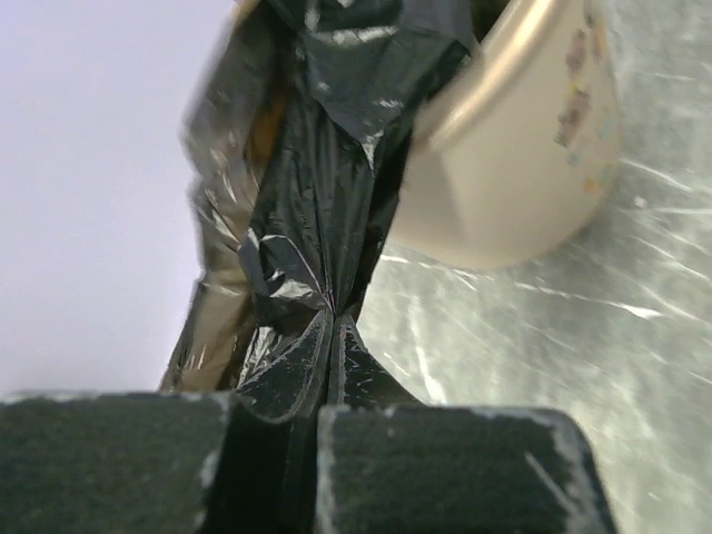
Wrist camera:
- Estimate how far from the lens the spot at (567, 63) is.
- I'd say 20.7 cm.
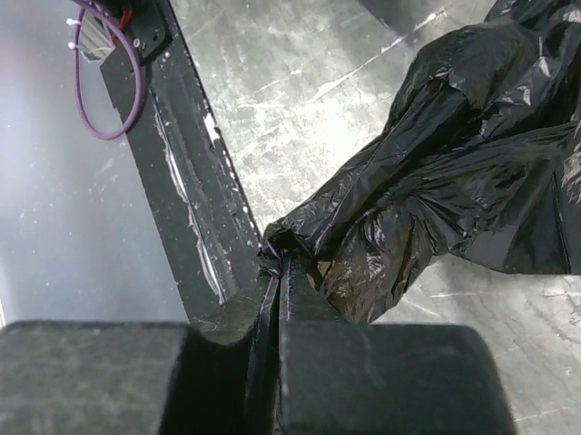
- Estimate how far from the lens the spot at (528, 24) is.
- I'd say 17.6 cm.
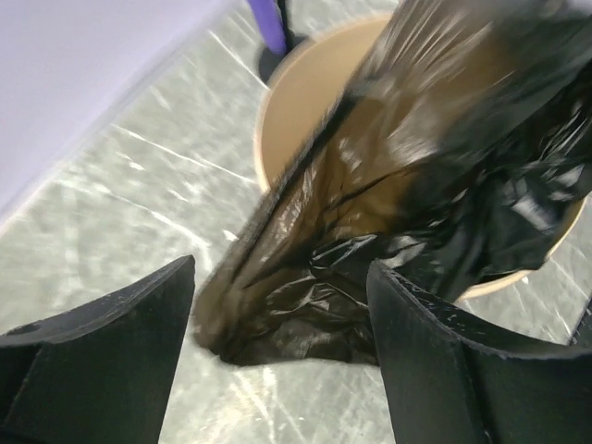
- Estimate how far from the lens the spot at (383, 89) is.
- I'd say 14.8 cm.
